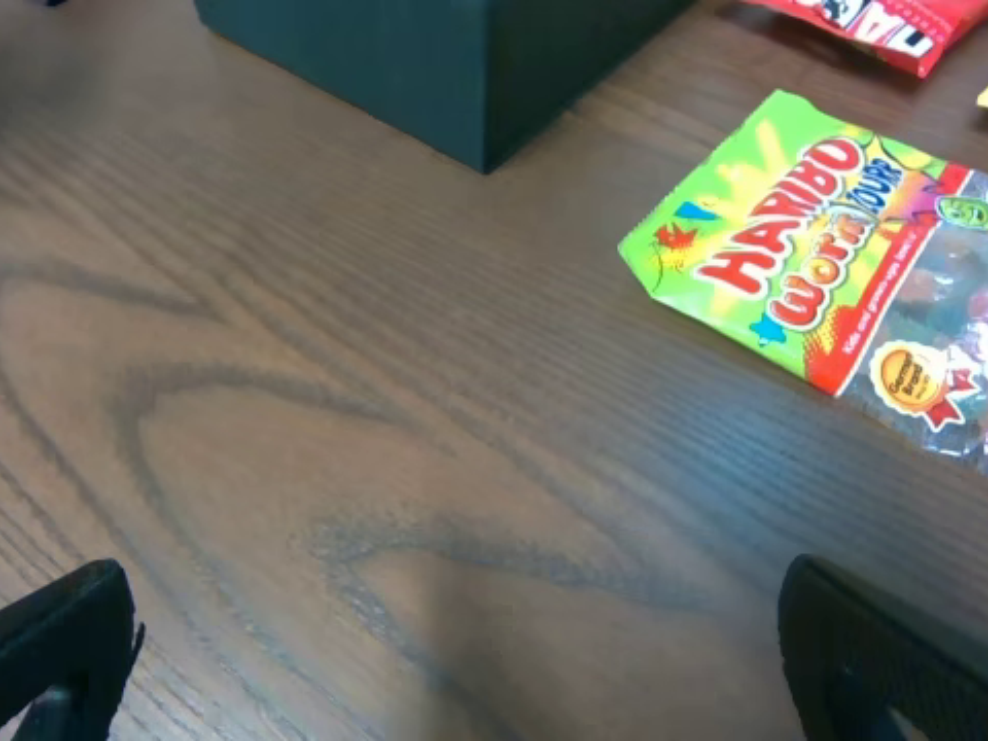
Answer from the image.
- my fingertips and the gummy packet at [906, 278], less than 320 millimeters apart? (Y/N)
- Y.
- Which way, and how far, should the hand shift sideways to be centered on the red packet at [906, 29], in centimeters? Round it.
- Maybe 22 centimeters right.
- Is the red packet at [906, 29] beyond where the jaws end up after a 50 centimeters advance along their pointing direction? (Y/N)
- N.
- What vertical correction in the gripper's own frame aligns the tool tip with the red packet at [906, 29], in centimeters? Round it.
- Move the gripper 9 centimeters up.
